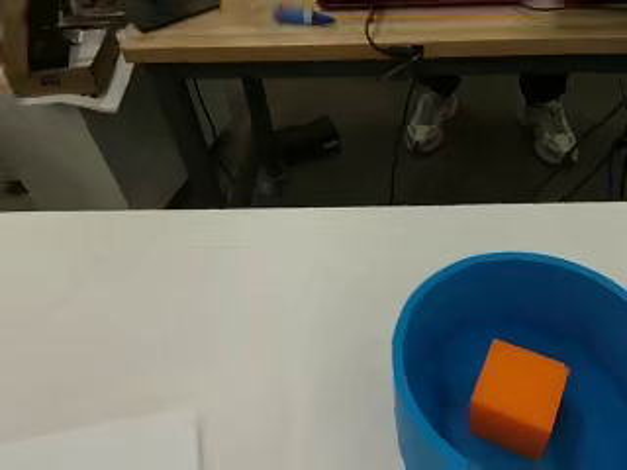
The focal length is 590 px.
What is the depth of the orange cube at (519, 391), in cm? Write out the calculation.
Real size ≈ 6.6 cm
Endpoints: (501, 442), (534, 352)
Size in pixels = √((534 − 501)² + (442 − 352)²) = 96 px
Depth = focal length × real size / size in pixels = 590 × 6.6 / 96 = 40.6 cm
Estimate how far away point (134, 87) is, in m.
1.549
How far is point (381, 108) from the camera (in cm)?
203.6
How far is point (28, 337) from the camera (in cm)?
52.8
